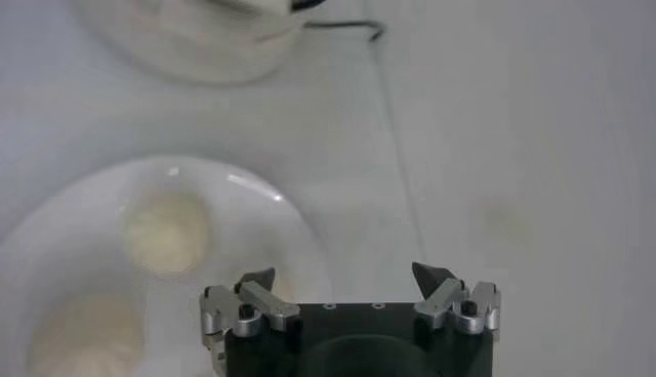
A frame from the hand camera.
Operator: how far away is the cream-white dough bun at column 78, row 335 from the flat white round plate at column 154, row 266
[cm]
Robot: Approx. 7.9 cm.
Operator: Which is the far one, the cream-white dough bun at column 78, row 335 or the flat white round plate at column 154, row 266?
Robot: The flat white round plate.
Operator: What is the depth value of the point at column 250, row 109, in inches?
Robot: Approx. 17.3 in.
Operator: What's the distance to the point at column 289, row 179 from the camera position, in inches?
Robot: Approx. 17.3 in.
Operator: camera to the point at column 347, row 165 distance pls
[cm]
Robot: Approx. 49.5 cm.
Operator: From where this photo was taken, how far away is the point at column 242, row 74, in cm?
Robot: Approx. 41.0 cm.
